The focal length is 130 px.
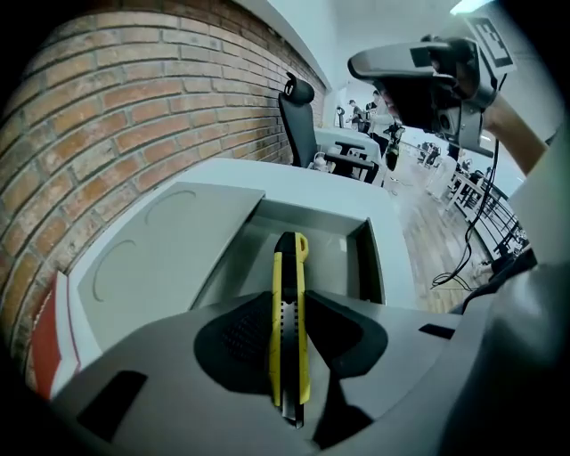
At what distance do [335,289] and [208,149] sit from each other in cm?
55.7

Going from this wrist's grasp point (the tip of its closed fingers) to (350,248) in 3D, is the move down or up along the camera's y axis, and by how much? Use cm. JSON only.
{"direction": "up", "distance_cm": 2.6}

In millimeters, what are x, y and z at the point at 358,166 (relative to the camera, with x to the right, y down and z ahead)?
(326, -274, 538)

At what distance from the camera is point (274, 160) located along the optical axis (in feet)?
2.953

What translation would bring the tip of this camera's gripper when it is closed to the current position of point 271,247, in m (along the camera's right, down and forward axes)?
(-0.026, -0.030, 0.050)

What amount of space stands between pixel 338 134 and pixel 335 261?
4.469 feet

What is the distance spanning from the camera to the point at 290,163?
3.946 feet

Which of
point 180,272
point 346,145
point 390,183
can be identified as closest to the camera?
point 180,272

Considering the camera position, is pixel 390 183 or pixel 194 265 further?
pixel 390 183

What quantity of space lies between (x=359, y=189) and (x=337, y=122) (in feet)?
9.611

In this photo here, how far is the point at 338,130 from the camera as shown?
1.380m

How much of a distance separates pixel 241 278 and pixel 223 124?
0.575 m

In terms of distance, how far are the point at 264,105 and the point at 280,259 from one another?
2.794ft

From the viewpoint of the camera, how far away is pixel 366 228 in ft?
0.499

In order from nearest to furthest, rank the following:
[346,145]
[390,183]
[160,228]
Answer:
[160,228], [346,145], [390,183]

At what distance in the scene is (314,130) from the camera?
110.9 cm

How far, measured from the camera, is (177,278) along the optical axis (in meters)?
0.082

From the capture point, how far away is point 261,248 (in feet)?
0.519

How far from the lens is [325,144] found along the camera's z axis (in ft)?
3.778

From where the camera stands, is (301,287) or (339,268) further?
(339,268)

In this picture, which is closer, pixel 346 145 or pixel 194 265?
pixel 194 265

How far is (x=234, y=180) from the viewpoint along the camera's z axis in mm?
298

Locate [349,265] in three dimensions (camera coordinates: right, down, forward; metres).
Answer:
(0.074, 0.045, 0.146)

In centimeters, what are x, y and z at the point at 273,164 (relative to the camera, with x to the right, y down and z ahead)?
(-3.7, -18.8, 37.7)

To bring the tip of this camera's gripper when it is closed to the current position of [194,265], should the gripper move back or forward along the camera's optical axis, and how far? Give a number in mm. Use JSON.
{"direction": "back", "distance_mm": 19}

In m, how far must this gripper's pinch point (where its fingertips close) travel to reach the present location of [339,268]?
0.063

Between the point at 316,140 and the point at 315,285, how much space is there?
54.71 inches
